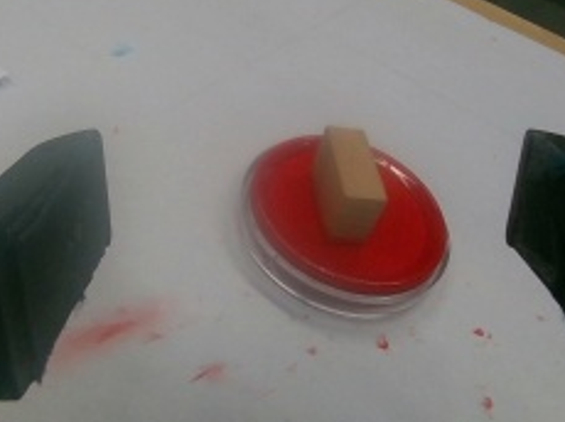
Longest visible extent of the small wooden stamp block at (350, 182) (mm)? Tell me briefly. Around 40 mm long.
